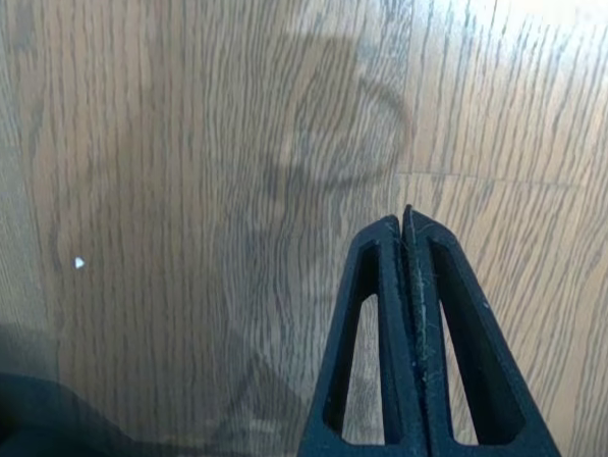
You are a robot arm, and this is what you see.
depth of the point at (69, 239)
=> I'd say 48.1 cm.
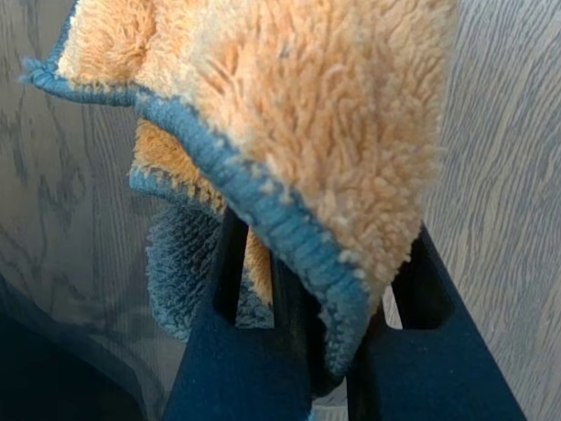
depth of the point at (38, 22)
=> I'd say 41.1 cm.
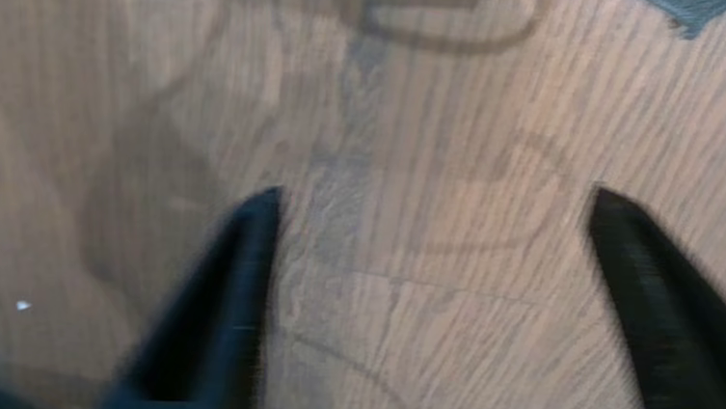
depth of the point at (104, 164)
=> I'd say 35.9 cm.
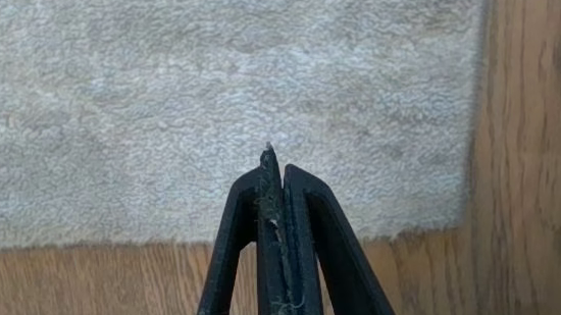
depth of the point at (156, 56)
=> I'd say 42.6 cm.
